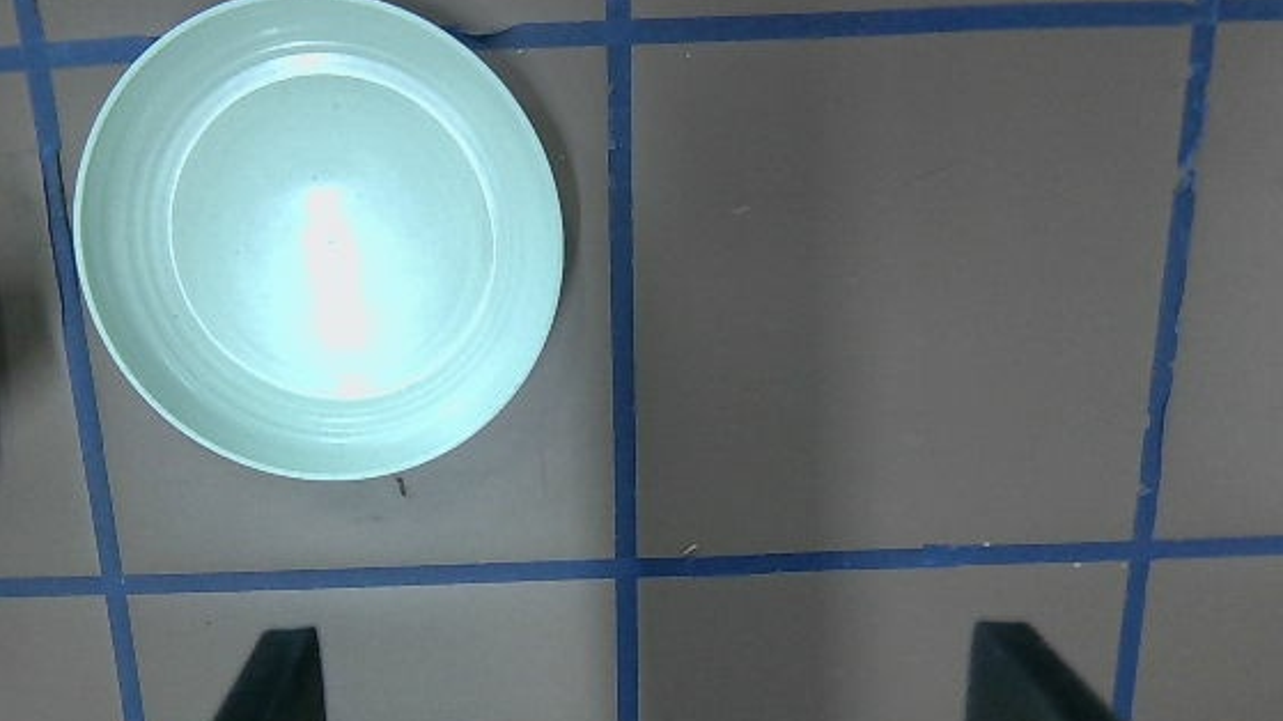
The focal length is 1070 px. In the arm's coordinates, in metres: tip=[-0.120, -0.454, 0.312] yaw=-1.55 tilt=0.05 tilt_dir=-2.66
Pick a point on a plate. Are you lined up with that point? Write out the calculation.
Plate: pixel (322, 226)
Where the gripper would land: (594, 296)
Error right in the image: about -0.113 m
Error up in the image: about 0.032 m
Image right, in the arm's axes = (cos(yaw), sin(yaw)) = (cos(-1.55), sin(-1.55)) = (0.021, -1.000)
Image up, in the arm's axes = (-sin(yaw), cos(yaw)) = (1.000, 0.021)
Move = error right * image right + error up * image up = -0.113 * (0.021, -1.000) + 0.032 * (1.000, 0.021) = (0.030, 0.114) m
Target = tip + move = (-0.120, -0.454) + (0.030, 0.114) = (-0.090, -0.340) m
Distance to move = sqrt(0.030^2 + 0.114^2) = 0.118 m
Lined up (within 0.02 m)? 0.118 >= 0.02, so no
